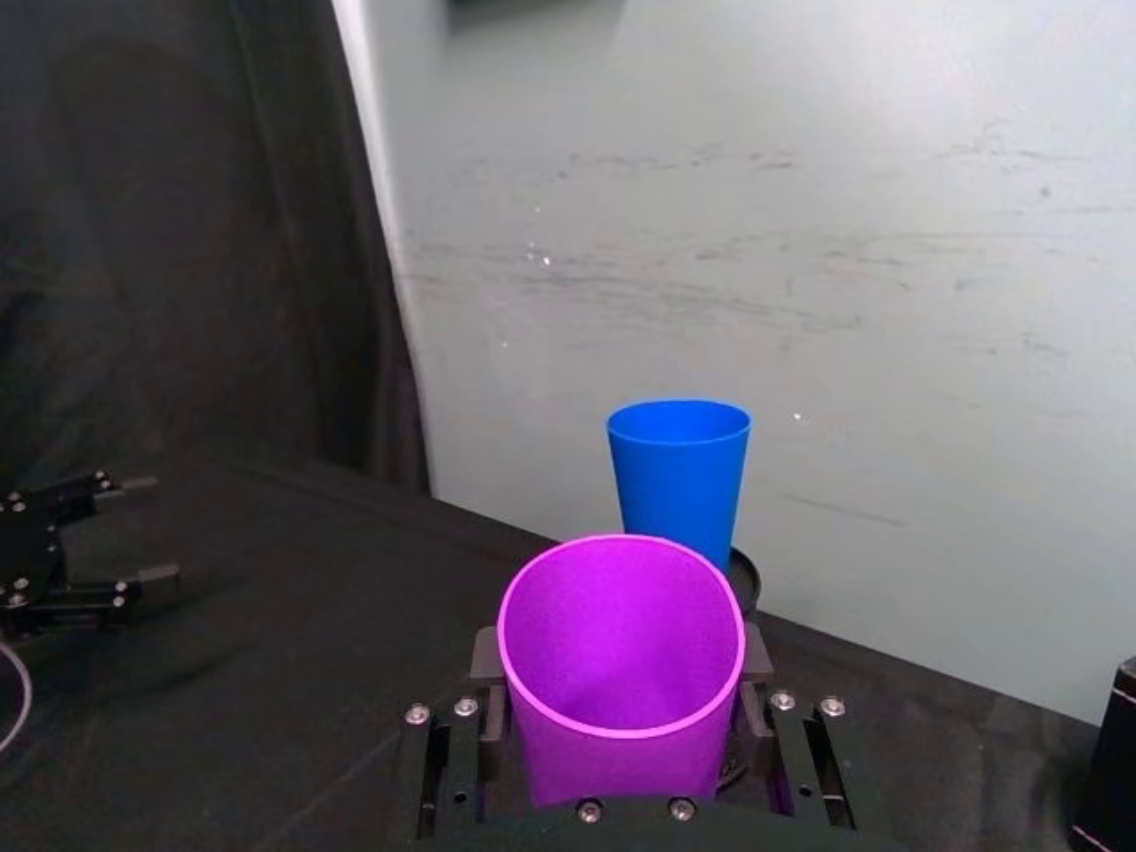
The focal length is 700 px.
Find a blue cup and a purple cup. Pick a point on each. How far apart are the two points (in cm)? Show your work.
Blue cup: pixel (678, 474), depth ≈ 28.6 cm
Purple cup: pixel (620, 666), depth ≈ 17.7 cm
Offset across the image ≈ 5.2 cm
Depth offset = 28.6 - 17.7 = 10.9 cm
Distance = √(offset across the image² + depth offset²) = √(5.2² + 10.9²) = 12.1 cm
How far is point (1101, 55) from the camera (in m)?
0.468
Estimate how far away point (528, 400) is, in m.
0.945
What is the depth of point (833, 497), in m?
0.699
